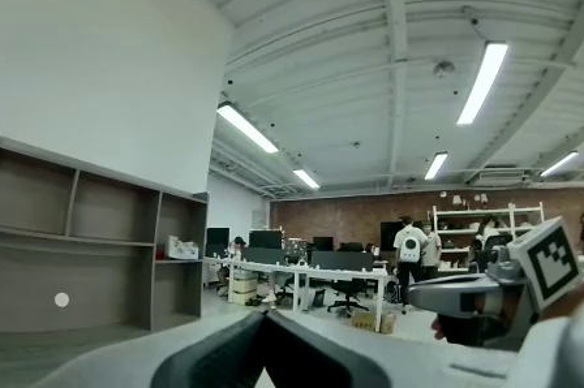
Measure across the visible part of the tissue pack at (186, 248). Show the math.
Actual size ≈ 13.4 cm
Endpoints: (167, 246), (198, 250)
Size in pixels = √((198 - 167)² + (250 - 246)²) = 31 px
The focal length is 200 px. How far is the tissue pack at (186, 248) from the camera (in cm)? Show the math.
Distance = focal length × actual size / size in pixels = 200 × 13.4 / 31 = 86.5 cm
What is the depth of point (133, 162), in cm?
72.4
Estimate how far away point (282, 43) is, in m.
1.472
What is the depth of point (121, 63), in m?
0.615
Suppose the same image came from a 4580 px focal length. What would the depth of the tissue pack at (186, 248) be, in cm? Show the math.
Distance = focal length × actual size / size in pixels = 4580 × 13.4 / 31 = 1979.7 cm
